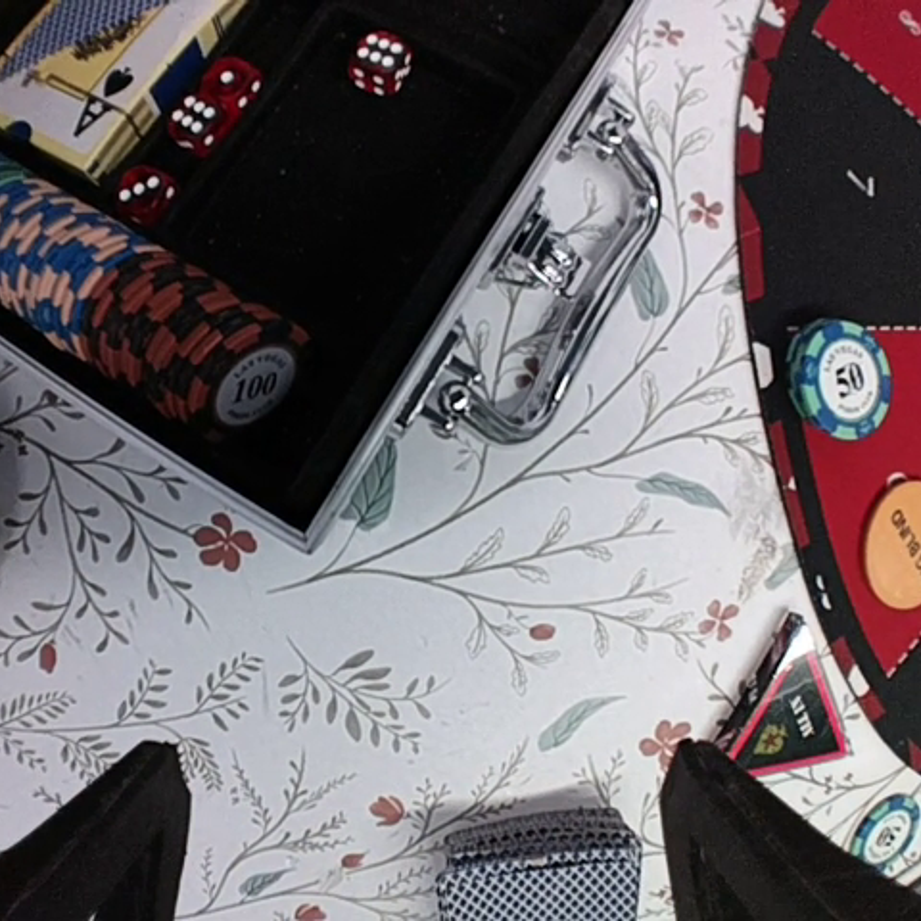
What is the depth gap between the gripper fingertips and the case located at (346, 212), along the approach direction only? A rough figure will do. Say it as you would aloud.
one hundred forty-two millimetres
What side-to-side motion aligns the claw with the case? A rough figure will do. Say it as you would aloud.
twenty-five millimetres left
